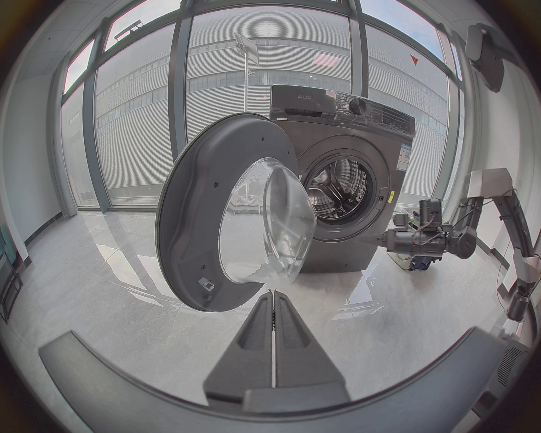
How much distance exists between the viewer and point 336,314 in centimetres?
54.6

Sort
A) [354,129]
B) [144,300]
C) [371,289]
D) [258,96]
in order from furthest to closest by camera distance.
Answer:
[258,96] → [371,289] → [144,300] → [354,129]

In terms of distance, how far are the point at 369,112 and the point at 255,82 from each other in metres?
0.969

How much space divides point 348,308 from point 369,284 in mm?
224

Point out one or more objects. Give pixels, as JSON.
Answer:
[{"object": "open door", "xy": [226, 214]}]

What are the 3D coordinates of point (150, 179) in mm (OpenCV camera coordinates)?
(-1240, -378, 1239)

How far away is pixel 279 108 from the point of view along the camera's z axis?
1.302 feet

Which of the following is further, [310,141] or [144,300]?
[144,300]

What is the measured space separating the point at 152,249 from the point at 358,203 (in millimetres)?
1285

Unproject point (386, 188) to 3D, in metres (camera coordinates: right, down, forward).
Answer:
(0.487, -0.117, 0.507)

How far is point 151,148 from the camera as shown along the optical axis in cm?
109.0

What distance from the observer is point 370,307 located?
1.798 ft

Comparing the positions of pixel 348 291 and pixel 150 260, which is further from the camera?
pixel 150 260

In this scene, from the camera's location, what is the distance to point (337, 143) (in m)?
0.446

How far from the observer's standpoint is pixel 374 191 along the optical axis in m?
0.511

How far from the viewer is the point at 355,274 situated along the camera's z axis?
74.3 centimetres

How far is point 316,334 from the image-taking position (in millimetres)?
476

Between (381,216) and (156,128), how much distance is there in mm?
1787
